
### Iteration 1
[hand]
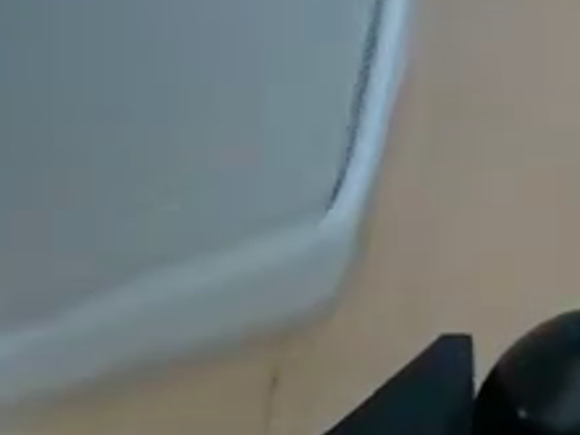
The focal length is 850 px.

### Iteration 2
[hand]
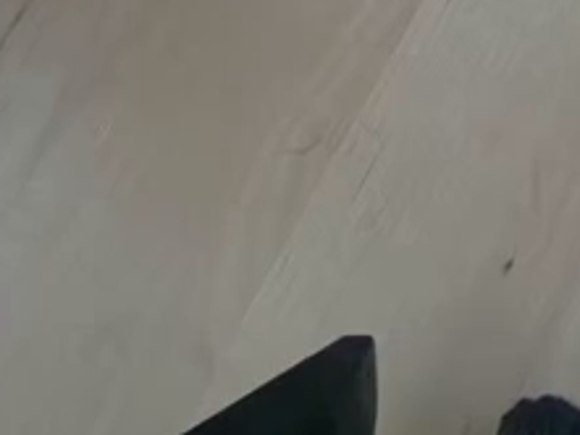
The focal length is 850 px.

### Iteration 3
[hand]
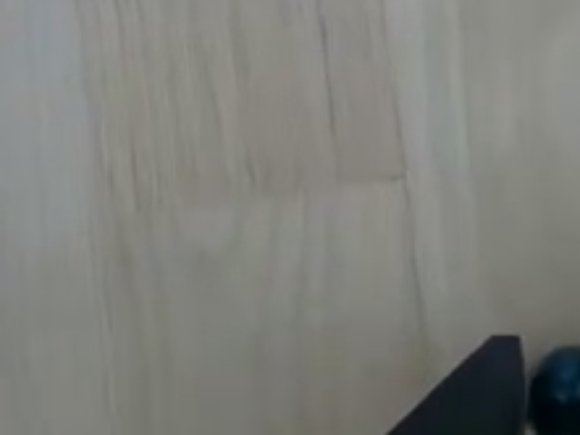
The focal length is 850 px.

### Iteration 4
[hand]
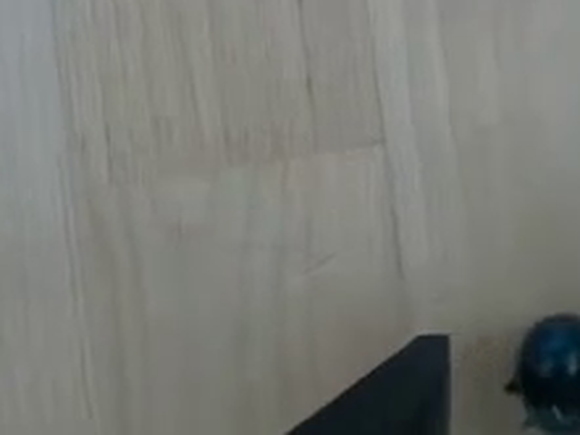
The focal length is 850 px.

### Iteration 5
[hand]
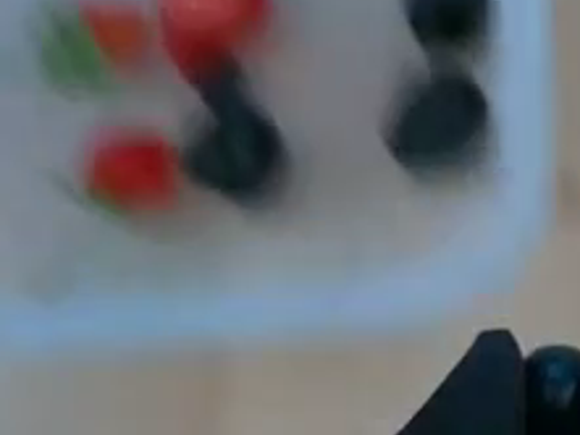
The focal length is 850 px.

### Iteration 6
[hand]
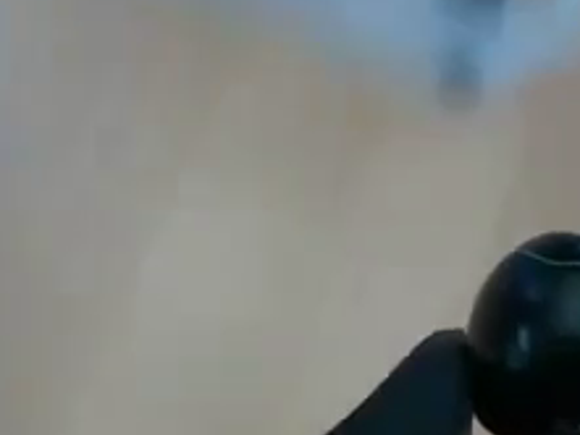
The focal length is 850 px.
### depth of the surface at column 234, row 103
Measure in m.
0.28

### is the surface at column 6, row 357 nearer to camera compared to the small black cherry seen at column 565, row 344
No.

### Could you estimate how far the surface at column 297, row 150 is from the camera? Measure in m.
0.27

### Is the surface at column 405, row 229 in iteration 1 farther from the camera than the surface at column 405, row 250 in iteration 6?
No.

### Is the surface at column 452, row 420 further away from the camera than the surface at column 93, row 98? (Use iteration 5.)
No.

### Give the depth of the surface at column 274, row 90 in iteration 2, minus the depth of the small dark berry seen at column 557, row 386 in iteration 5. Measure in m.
0.07

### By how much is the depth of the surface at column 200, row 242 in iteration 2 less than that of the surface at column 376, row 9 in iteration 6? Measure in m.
0.14

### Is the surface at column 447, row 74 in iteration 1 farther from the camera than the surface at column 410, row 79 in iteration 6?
No.

